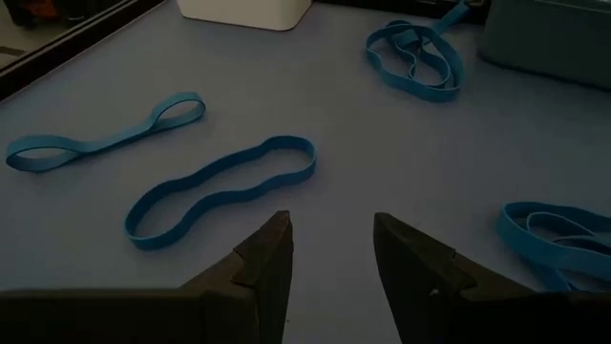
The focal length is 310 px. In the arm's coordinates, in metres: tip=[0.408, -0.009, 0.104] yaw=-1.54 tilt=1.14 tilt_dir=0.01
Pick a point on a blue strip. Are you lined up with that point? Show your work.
Blue strip: at (279, 142)
Spot straight below the gripper: (317, 330)
Offset right in the picture ≈ -0.032 m
Offset up in the picture ≈ 0.152 m
Picture right, in the arm's axes = (cos(yaw), sin(yaw)) = (cos(-1.54), sin(-1.54)) = (0.031, -1.000)
Picture up, in the arm's axes = (-sin(yaw), cos(yaw)) = (1.000, 0.031)
Move = offset right × picture right + offset up × picture up = -0.032 × (0.031, -1.000) + 0.152 × (1.000, 0.031) = (0.151, 0.037) m
Target = tip + move = (0.408, -0.009) + (0.151, 0.037) = (0.559, 0.028) m
Distance to move = √(0.151² + 0.037²) = 0.155 m
Lined up (within 0.02 m)? 0.155 ≥ 0.02, so no
